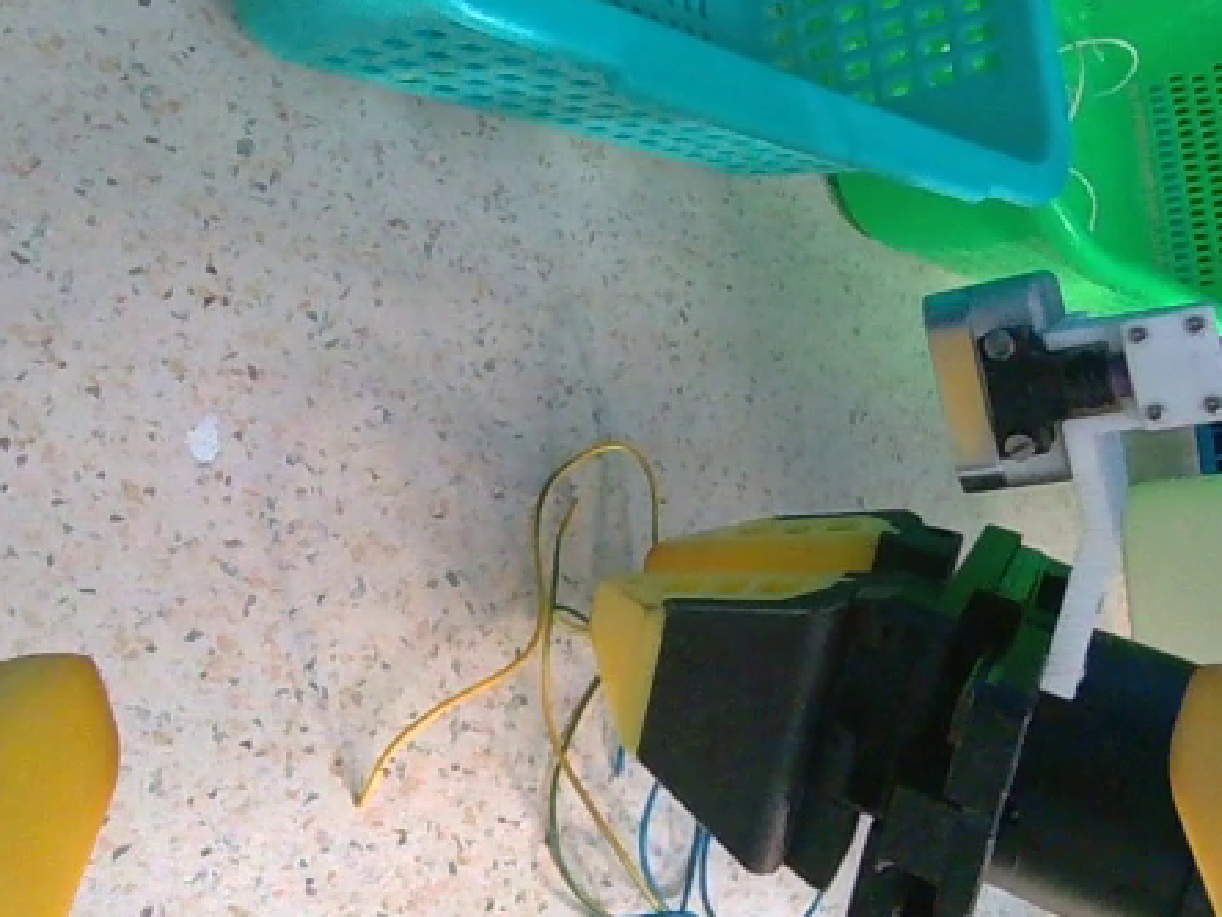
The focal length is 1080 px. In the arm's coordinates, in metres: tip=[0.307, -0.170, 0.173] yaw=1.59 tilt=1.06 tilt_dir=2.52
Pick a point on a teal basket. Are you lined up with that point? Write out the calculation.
Teal basket: pixel (670, 45)
Where the gripper would land if lowered vertically: (24, 682)
Gap right in the picture ≈ 0.061 m
Gap up in the picture ≈ 0.116 m
Picture right, in the arm's axes = (cos(yaw), sin(yaw)) = (cos(1.59), sin(1.59)) = (-0.019, 1.000)
Picture up, in the arm's axes = (-sin(yaw), cos(yaw)) = (-1.000, -0.019)
Move = gap right · picture right + gap up · picture up = 0.061 · (-0.019, 1.000) + 0.116 · (-1.000, -0.019) = (-0.117, 0.059) m
Target = tip + move = (0.307, -0.170) + (-0.117, 0.059) = (0.190, -0.111) m
Length of the move = √((-0.117)² + 0.059²) = 0.131 m
Lined up (within 0.02 m)? 0.131 ≥ 0.02, so no
